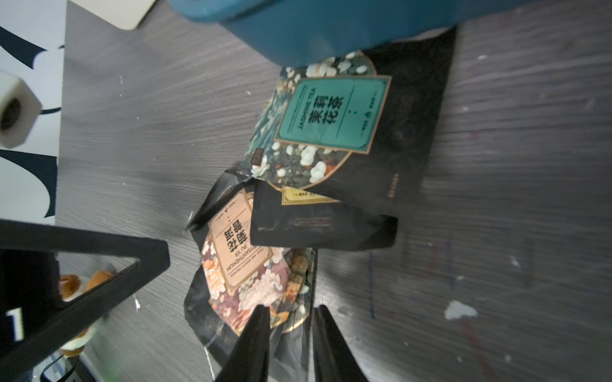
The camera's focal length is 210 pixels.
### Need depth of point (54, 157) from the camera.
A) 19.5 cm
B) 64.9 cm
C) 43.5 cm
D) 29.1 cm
C) 43.5 cm

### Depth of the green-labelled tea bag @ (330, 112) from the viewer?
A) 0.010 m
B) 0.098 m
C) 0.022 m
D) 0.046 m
B) 0.098 m

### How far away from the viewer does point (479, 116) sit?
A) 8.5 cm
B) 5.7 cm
A) 8.5 cm

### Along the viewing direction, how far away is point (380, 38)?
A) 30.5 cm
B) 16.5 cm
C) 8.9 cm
C) 8.9 cm

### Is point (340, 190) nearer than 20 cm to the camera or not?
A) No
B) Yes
B) Yes

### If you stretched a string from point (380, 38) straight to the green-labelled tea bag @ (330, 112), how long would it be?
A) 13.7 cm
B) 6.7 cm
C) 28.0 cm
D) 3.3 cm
D) 3.3 cm

